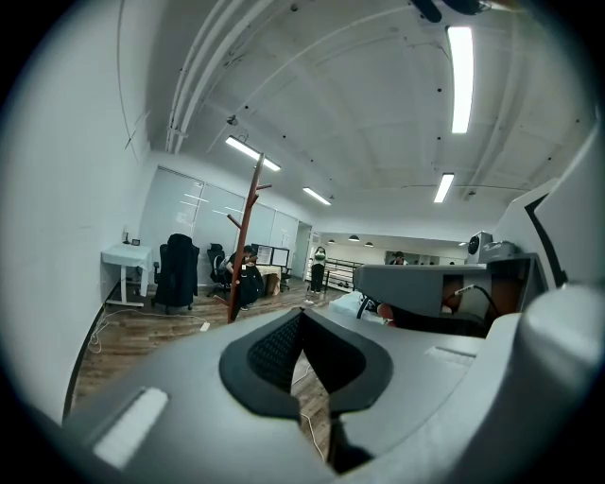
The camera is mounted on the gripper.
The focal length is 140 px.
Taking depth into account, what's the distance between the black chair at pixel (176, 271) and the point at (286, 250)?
2.39 metres.

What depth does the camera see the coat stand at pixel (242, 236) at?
0.63 metres.

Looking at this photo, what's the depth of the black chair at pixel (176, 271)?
1.52 metres.

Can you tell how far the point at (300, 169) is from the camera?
3.93 metres.

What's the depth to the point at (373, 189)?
4.52 metres.

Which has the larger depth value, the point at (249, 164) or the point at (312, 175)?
The point at (312, 175).

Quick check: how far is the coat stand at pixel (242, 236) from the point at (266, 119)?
3.06 metres.

